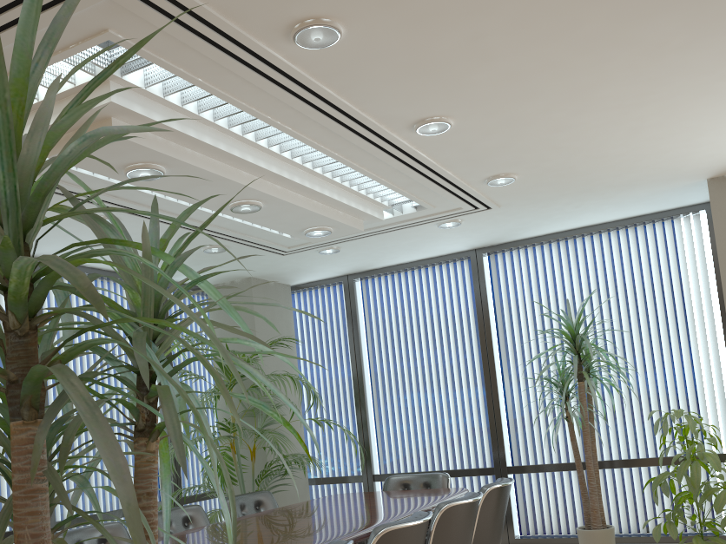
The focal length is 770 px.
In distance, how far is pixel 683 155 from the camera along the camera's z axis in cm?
568

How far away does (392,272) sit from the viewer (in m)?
8.55

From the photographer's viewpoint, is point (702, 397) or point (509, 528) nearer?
point (702, 397)

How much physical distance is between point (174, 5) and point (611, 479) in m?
5.99

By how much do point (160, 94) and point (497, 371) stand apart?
5.01m

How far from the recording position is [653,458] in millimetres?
7021

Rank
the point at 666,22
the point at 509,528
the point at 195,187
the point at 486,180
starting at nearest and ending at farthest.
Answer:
the point at 666,22 < the point at 195,187 < the point at 486,180 < the point at 509,528

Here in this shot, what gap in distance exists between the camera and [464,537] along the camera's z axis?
4.46 metres

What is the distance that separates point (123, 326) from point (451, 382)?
7.10m

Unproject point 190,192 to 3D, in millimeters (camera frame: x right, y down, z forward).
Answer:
(-1051, -482, 4719)

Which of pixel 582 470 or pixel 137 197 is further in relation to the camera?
pixel 582 470

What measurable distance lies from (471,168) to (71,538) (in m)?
3.62

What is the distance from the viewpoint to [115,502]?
6.92m

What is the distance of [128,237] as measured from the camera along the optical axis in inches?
54.3

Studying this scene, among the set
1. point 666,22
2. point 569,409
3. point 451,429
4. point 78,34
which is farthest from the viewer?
point 451,429

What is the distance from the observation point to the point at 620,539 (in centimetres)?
702

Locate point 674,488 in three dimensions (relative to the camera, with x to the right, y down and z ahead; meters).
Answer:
(2.56, 1.78, 6.20)

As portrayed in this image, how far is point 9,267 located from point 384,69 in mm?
3016

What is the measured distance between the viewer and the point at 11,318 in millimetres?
1005

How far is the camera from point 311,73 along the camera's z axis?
12.4ft

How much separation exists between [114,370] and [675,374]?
5330mm

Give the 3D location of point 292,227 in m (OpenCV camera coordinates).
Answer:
(-0.53, -0.33, 5.78)
